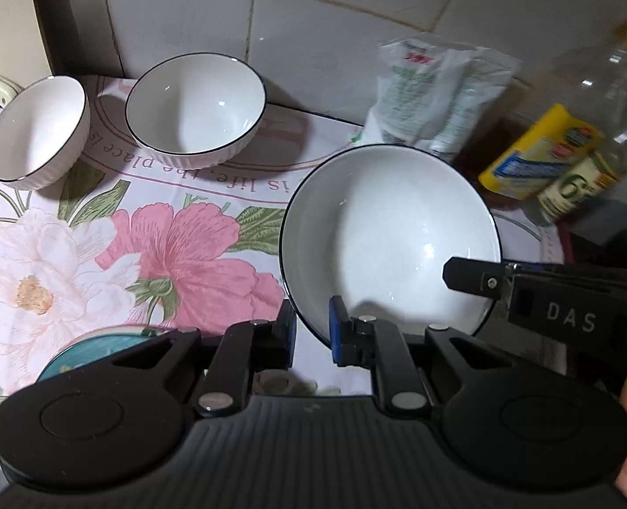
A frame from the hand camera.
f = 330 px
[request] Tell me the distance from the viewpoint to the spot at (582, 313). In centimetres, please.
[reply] Roughly 7.3 cm.
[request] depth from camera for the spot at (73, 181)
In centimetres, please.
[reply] It's about 24.6 cm away.
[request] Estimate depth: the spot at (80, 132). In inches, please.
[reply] It's about 8.3 in away.
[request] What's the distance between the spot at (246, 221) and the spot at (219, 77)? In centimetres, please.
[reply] Estimated: 13.6 cm.
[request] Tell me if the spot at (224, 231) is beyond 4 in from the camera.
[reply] Yes.
